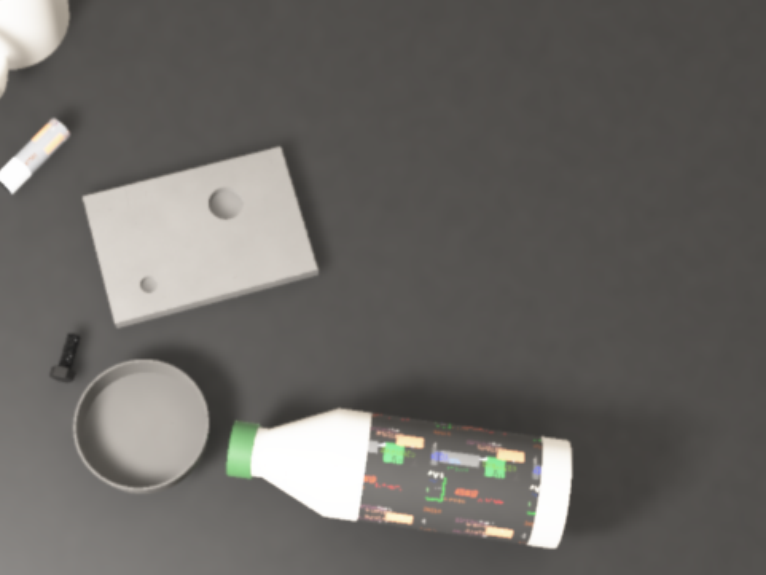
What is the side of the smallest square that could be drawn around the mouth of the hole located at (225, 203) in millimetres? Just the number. 21
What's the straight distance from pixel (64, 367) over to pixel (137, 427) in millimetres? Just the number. 54
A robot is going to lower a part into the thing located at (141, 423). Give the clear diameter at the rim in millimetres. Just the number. 72
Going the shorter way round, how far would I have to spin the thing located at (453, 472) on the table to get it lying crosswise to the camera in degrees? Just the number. 8
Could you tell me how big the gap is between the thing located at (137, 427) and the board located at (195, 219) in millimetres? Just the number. 29
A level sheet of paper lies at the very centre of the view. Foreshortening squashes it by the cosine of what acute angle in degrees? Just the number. 20
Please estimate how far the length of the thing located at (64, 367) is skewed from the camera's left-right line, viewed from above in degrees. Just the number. 78
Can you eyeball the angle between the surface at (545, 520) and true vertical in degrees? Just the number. 48
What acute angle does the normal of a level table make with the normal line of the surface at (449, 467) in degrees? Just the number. 1
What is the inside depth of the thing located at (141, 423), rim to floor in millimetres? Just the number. 17
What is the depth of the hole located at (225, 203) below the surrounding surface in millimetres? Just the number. 7
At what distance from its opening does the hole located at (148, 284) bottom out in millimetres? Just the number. 4
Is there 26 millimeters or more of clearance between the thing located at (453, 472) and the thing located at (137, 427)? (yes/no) no
